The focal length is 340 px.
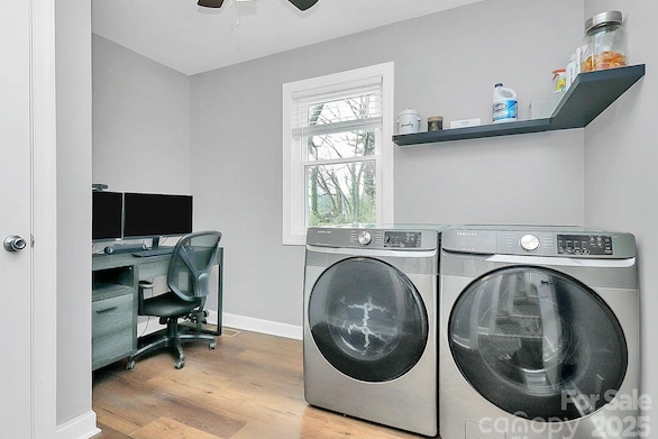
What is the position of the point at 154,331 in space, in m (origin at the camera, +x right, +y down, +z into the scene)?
(-1.61, 1.03, 3.04)

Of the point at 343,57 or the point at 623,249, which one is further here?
the point at 343,57

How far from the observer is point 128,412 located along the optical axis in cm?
180

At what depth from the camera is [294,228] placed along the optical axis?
118 inches

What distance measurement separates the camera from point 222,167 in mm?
3287

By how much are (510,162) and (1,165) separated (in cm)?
269

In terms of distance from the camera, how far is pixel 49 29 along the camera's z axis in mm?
1378

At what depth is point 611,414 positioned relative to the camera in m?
1.32

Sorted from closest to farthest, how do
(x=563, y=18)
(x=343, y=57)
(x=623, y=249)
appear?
(x=623, y=249) → (x=563, y=18) → (x=343, y=57)

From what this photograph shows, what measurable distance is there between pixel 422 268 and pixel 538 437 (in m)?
0.80

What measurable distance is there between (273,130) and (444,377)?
7.81 ft

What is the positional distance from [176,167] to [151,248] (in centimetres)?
94

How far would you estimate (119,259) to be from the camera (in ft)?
7.47

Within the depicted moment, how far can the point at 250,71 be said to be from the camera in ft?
10.4

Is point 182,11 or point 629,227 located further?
point 182,11

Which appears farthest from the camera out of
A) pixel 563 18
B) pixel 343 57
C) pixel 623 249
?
pixel 343 57

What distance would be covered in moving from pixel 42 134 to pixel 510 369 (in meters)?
2.22

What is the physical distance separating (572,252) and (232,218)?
2.68 metres

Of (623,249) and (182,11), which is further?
(182,11)

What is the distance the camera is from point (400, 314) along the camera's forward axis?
1.64 m

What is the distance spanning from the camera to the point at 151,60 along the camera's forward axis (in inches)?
120

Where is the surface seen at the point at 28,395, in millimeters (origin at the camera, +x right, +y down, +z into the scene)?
(-1234, 724, 1347)

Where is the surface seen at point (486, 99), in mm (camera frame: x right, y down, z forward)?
(1072, -820, 2323)
